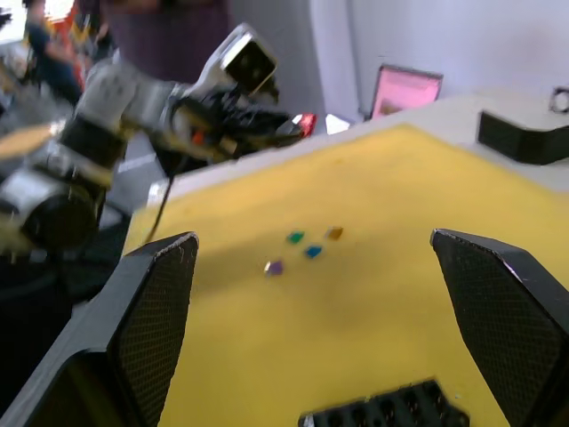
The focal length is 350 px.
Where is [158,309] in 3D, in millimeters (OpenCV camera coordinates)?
(-26, 20, 73)

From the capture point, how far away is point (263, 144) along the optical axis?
313mm

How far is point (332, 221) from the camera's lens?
1.494 feet

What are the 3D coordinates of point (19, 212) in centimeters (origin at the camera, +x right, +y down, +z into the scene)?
(-22.9, 0.0, 30.0)

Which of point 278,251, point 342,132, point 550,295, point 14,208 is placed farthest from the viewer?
point 342,132

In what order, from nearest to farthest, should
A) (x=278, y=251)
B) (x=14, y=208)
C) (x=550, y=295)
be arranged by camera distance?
1. (x=550, y=295)
2. (x=14, y=208)
3. (x=278, y=251)

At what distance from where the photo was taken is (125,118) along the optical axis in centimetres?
34.9

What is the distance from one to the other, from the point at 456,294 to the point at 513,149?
56.2cm

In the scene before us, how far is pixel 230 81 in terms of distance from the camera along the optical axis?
0.342 metres

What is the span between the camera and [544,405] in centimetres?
6.2

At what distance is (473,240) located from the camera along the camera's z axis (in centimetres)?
8.5

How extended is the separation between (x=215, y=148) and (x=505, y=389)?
0.973 feet

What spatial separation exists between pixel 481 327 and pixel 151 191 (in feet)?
2.237

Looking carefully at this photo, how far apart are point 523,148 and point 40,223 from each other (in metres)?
0.632

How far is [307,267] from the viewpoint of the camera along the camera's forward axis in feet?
1.277

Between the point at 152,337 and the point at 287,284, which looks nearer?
the point at 152,337

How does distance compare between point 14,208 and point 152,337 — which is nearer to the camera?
point 152,337

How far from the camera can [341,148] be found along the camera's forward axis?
66.7 centimetres

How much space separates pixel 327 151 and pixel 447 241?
582mm

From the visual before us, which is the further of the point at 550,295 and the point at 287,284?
the point at 287,284

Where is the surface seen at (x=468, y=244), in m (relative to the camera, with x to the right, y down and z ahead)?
(0.045, 0.008, 0.085)

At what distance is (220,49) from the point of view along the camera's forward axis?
0.350 metres

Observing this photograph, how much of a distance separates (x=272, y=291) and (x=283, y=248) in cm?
7.1
